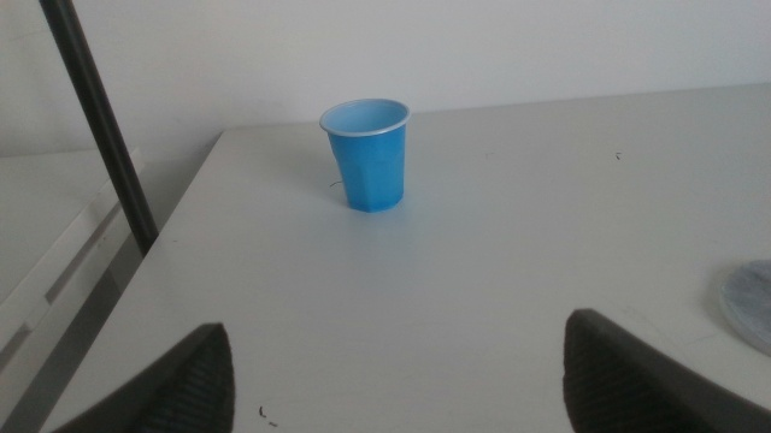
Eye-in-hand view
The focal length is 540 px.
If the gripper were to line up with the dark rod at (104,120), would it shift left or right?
left
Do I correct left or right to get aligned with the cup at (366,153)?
left
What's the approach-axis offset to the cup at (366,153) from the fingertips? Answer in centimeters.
30.5
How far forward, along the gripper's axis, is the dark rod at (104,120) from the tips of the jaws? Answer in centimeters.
32.5
